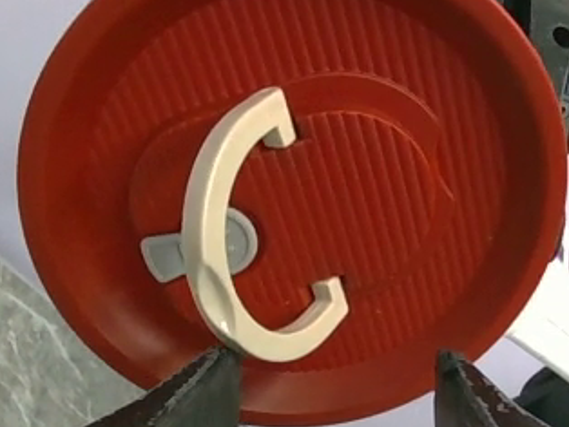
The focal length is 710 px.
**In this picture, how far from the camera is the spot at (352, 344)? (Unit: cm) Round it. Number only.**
16

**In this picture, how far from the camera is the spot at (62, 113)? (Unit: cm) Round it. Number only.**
14

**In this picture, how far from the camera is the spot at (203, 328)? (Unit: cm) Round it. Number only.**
16

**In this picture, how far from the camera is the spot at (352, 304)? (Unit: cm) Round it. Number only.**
16

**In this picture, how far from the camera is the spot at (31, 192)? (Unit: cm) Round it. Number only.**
14

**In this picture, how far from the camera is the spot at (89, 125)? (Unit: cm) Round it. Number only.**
14

